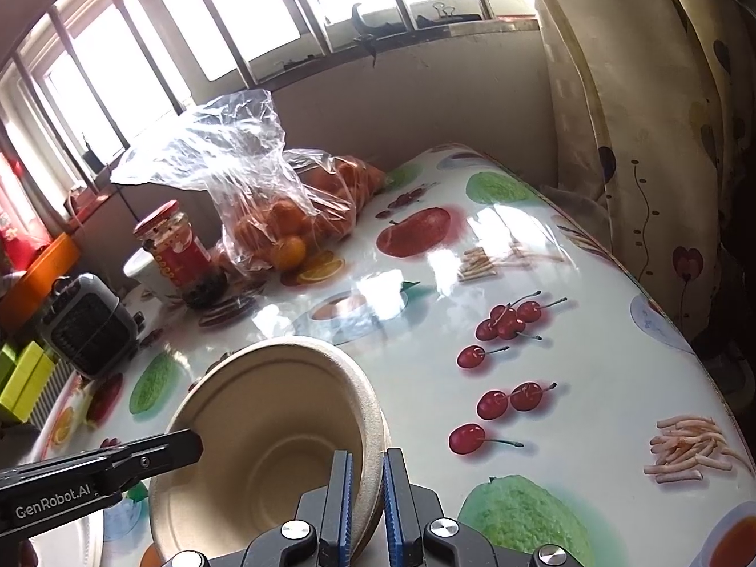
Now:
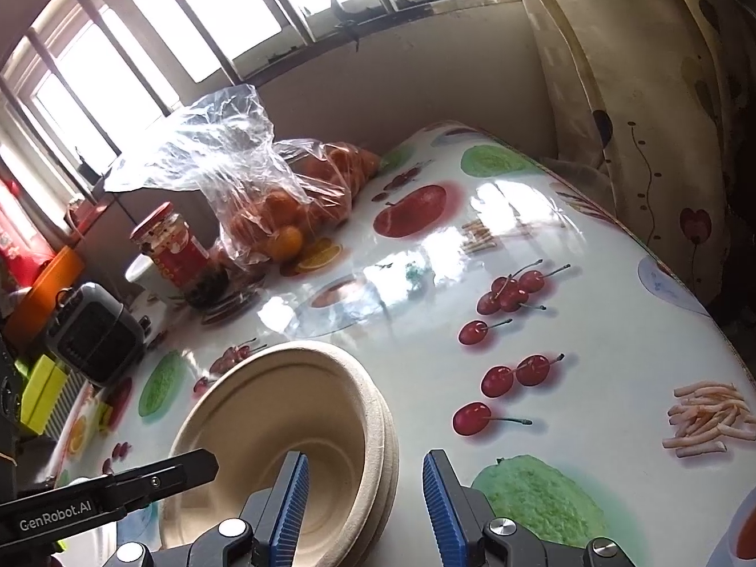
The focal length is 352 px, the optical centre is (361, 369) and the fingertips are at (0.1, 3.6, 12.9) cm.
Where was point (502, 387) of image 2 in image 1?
[496, 410]
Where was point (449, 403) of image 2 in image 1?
[445, 423]
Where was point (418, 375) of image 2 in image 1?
[416, 394]
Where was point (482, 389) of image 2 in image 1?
[478, 411]
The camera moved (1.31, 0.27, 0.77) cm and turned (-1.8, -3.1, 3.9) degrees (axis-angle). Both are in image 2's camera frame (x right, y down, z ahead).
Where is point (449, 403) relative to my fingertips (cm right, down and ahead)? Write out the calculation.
Same point in image 1: (445, 423)
Lens distortion: small
Corrected for the turn = (445, 423) rotated by (1.8, 3.1, -3.9) degrees = (468, 406)
Parallax in x = 468 − 449 = 19 px
Pixels from centre = 468 − 361 = 107 px
Depth = (focal length × move right − pixels from centre × move ahead) ÷ parallax = (352 × 1.31 − 107 × 0.77) ÷ 19 = (461.12 − 82.39) ÷ 19 = 378.73 ÷ 19 = 19.9 cm
Right of the camera = (x − centre x) × depth ÷ focal length = (449 − 361) × 19.9 ÷ 352 = 5.0 cm
Down from the camera = (y − centre y) × depth ÷ focal length = (403 − 369) × 19.9 ÷ 352 = 1.9 cm
Offset = (right, down, depth) − fingertips = (5.0, 1.9, 19.9) − (0.1, 3.6, 12.9) = (4.9, -1.7, 7.0) cm
Between the fingers? no
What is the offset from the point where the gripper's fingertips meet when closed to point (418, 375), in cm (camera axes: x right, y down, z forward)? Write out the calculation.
Same point in image 1: (416, 394)
Lens distortion: small
Corrected for the turn = (416, 394) rotated by (1.8, 3.1, -3.9) degrees = (437, 379)
Parallax in x = 437 − 418 = 19 px
Pixels from centre = 437 − 361 = 76 px
Depth = (focal length × move right − pixels from centre × move ahead) ÷ parallax = (352 × 1.31 − 76 × 0.77) ÷ 19 = (461.12 − 58.52) ÷ 19 = 402.6 ÷ 19 = 21.2 cm
Right of the camera = (x − centre x) × depth ÷ focal length = (418 − 361) × 21.2 ÷ 352 = 3.4 cm
Down from the camera = (y − centre y) × depth ÷ focal length = (375 − 369) × 21.2 ÷ 352 = 0.4 cm
Offset = (right, down, depth) − fingertips = (3.4, 0.4, 21.2) − (0.1, 3.6, 12.9) = (3.3, -3.2, 8.3) cm
Between the fingers? no
